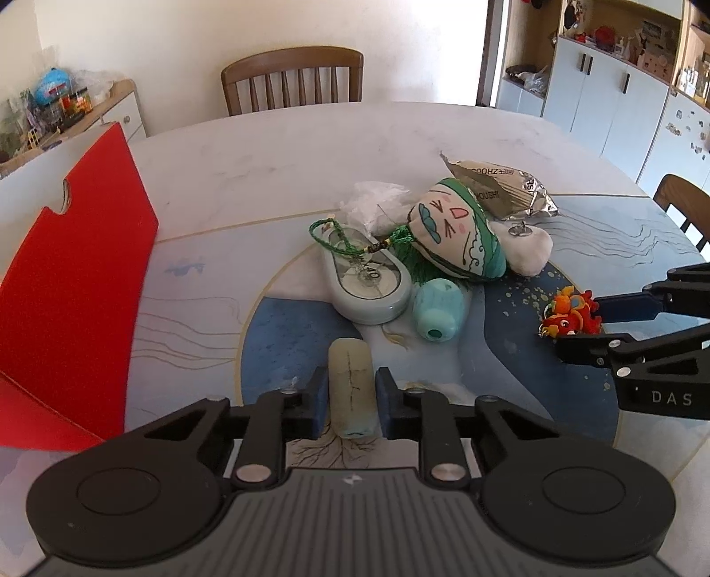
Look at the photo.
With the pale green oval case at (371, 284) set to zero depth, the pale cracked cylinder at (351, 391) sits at -5.4 centimeters.
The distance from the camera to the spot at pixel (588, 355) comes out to 14.7 centimeters.
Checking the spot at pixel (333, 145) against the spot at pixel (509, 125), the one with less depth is the spot at pixel (333, 145).
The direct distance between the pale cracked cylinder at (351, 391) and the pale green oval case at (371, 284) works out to 7.3 centimeters.
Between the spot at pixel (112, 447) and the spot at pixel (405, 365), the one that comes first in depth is the spot at pixel (112, 447).
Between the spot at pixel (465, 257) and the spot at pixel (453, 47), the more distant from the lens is the spot at pixel (453, 47).
